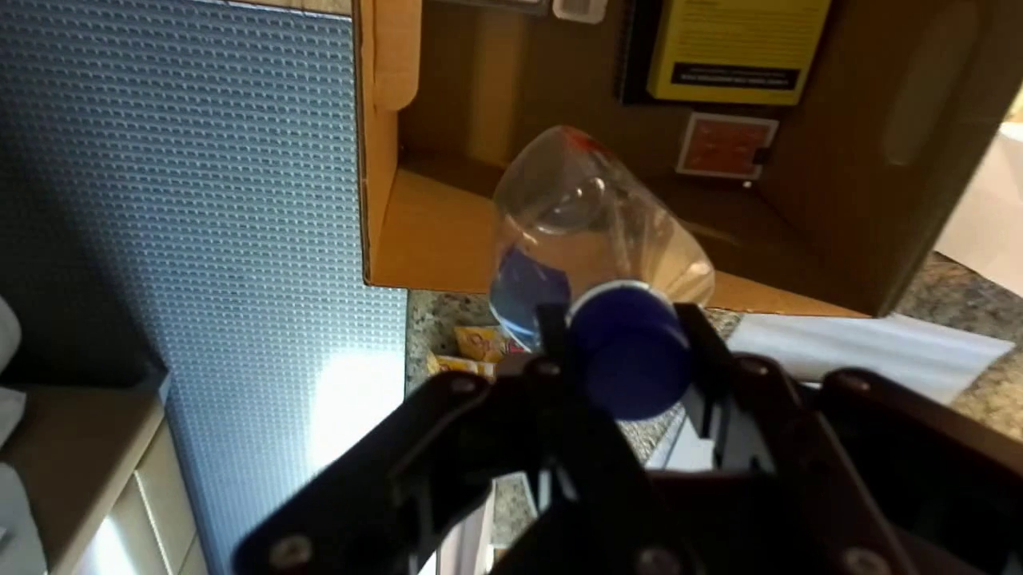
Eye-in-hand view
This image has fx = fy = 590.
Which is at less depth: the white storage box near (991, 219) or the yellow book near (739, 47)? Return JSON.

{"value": "yellow book"}

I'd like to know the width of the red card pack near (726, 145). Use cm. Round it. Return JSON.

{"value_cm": 8}

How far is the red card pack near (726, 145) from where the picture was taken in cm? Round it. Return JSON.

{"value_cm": 61}

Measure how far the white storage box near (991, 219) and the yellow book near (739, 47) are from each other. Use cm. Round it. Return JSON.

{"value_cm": 34}

